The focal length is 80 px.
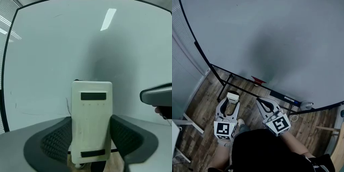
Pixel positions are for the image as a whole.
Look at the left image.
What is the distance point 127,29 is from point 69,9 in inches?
13.16

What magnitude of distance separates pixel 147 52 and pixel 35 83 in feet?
1.85

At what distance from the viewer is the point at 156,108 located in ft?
0.52

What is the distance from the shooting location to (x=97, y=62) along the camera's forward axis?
33.9 cm

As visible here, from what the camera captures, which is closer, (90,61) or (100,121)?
(100,121)

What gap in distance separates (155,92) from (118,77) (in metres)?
0.22

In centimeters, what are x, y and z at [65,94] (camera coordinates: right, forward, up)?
(-8.9, 34.9, -3.8)

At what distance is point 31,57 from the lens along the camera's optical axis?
349 mm

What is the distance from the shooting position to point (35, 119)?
0.36 meters

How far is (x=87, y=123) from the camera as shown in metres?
0.10

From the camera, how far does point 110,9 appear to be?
322 millimetres

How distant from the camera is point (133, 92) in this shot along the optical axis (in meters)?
0.34

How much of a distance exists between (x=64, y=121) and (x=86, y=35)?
0.37 metres

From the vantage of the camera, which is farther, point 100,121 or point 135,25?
point 135,25

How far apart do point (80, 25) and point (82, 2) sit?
0.17 m

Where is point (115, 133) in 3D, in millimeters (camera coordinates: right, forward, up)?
(33, 85, -56)

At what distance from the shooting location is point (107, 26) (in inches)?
12.92

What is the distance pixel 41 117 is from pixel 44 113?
0.03 meters

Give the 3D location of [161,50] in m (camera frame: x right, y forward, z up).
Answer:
(0.414, 0.317, 0.186)

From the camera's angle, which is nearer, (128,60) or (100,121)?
(100,121)

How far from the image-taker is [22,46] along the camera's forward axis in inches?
13.70
